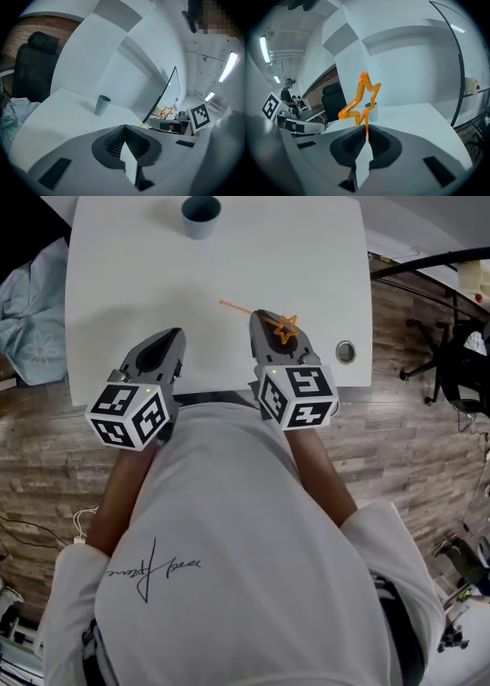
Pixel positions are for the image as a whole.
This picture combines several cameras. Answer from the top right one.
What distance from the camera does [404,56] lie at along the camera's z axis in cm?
46.2

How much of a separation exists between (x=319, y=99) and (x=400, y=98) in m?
2.052

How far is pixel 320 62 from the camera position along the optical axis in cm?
81.3

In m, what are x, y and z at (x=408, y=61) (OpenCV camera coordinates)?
(0.419, -0.369, 0.464)

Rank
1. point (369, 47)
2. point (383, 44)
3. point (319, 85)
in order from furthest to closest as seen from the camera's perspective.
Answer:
point (319, 85) → point (369, 47) → point (383, 44)

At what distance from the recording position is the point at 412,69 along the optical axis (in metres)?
0.474

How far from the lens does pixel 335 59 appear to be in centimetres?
60.1

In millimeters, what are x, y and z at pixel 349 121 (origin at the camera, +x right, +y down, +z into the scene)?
(-146, 191, 426)

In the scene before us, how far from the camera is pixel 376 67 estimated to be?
0.616 meters

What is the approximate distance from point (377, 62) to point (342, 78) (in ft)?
1.440

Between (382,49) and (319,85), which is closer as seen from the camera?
(382,49)

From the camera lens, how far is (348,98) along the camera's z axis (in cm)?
69.7

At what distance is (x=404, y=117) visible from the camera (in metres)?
0.322

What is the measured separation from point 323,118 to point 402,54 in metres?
2.831

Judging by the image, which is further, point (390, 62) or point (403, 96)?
point (403, 96)

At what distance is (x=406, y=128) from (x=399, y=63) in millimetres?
597

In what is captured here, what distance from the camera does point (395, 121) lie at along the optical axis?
31.2 cm
